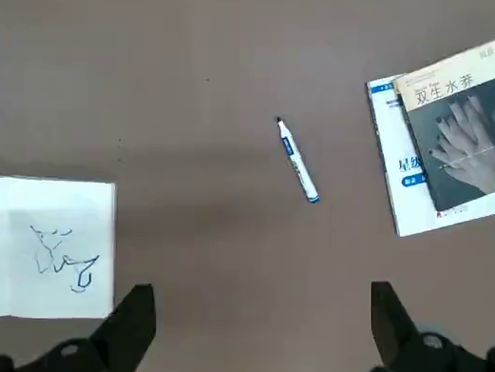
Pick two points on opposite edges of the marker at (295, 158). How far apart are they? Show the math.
Actual size ~ 13.8 cm
Endpoints: (277, 117), (315, 202)
Size in the image = sqrt((315 - 277)**2 + (202 - 117)**2) = 93 px
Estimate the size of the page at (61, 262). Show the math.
Actual size ~ 20.7 cm
Endpoints: (61, 181), (61, 317)
Size in the image = 317 - 181 = 136 px
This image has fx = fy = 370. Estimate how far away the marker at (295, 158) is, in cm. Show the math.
Depth = focal length * actual size / size in the image = 370 * 13.8 / 93 = 54.9 cm
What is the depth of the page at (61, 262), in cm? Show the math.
Depth = focal length * actual size / size in the image = 370 * 20.7 / 136 = 56.3 cm
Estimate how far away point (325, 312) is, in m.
0.578
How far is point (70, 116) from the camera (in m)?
0.529
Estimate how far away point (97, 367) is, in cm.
9.5
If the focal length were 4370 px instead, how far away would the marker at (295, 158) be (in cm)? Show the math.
Depth = focal length * actual size / size in the image = 4370 * 13.8 / 93 = 648.5 cm
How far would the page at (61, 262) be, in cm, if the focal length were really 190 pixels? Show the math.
Depth = focal length * actual size / size in the image = 190 * 20.7 / 136 = 28.9 cm
